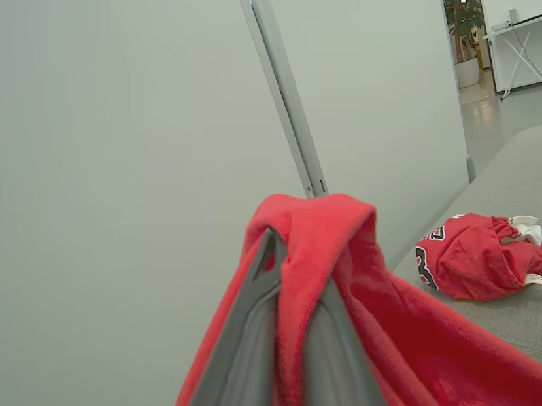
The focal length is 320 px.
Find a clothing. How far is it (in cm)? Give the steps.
Pixel: (485, 255)
Opposite edges: (486, 300), (489, 217)
Apparent size = sqrt((489 - 486)^2 + (300 - 217)^2) = 83 px
Real size ≈ 11.8 cm
Distance = focal length * real size / apparent size = 320 * 11.8 / 83 = 45.5 cm
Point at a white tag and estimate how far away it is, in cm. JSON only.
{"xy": [531, 278], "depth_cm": 41.8}
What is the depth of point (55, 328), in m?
0.460
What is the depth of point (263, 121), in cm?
70.9
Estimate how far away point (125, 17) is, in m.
0.506
